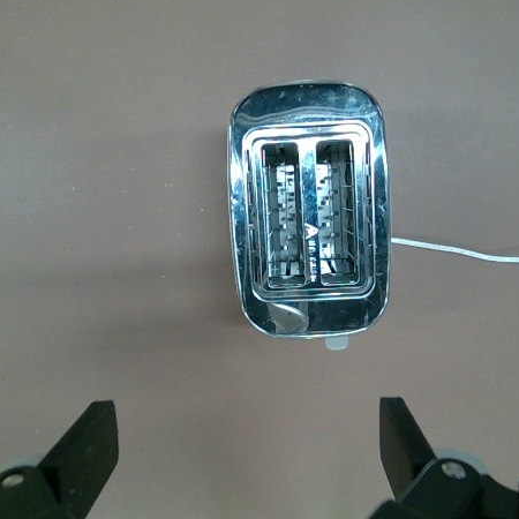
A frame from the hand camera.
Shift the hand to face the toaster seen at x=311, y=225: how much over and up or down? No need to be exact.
right by 46 millimeters, up by 46 millimeters
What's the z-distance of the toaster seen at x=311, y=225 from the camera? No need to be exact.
439 millimeters
